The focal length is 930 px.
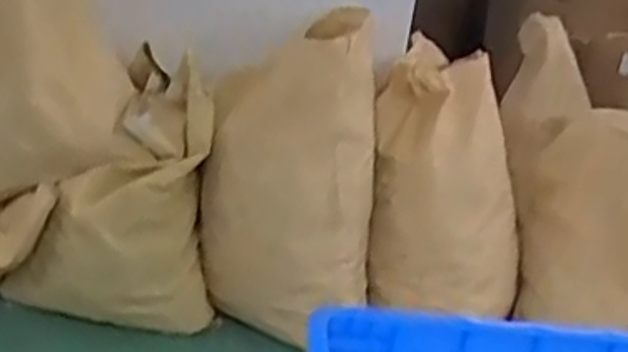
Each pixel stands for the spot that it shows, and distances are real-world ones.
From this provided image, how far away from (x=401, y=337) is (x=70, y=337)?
3.912ft

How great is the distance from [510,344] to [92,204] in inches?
43.17

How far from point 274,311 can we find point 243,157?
339 millimetres

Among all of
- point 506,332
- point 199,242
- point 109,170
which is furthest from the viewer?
point 199,242

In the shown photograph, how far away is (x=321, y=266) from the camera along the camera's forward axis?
5.660 ft

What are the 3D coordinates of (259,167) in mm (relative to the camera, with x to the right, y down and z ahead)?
(-95, -15, 1624)

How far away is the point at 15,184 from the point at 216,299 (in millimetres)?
460

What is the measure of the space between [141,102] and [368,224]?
1.623 ft

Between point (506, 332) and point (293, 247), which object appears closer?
point (506, 332)

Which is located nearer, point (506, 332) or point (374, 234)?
point (506, 332)

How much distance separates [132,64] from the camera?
74.21 inches

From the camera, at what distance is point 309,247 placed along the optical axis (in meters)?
1.715

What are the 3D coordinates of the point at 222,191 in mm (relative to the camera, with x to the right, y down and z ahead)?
(-172, 28, 1757)

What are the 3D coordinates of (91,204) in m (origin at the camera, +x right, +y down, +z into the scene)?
(-0.415, 0.053, 1.725)

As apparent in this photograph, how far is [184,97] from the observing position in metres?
1.801

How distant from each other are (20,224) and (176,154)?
1.096ft

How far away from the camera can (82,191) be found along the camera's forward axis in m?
1.722

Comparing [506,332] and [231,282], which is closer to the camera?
[506,332]

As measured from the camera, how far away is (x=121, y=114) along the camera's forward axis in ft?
5.991

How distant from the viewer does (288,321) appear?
5.987 ft

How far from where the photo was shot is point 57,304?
72.44 inches

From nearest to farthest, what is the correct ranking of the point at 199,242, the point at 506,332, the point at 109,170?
the point at 506,332, the point at 109,170, the point at 199,242

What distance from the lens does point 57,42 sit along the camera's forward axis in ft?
5.967
